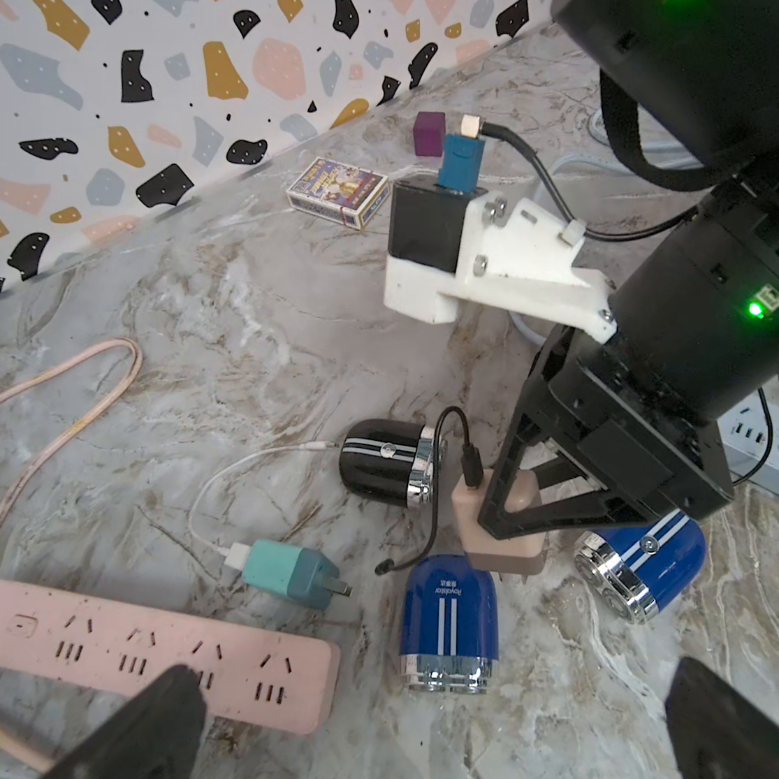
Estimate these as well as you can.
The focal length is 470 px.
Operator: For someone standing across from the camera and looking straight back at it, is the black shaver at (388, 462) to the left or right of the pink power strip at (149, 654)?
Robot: left
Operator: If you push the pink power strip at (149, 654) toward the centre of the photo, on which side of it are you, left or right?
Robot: left
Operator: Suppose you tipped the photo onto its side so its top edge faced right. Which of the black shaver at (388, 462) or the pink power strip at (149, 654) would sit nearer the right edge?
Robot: the black shaver
